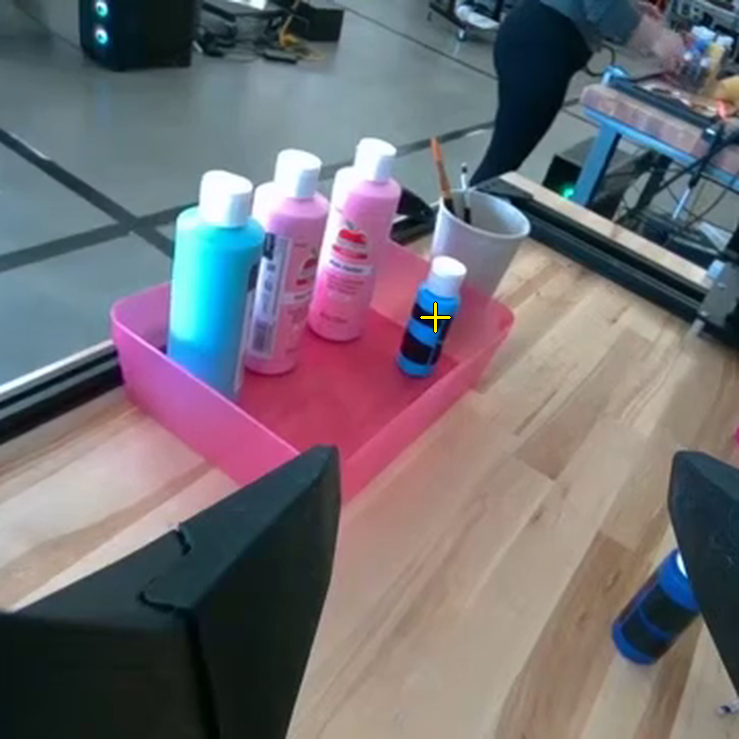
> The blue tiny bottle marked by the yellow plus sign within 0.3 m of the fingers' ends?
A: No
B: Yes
A
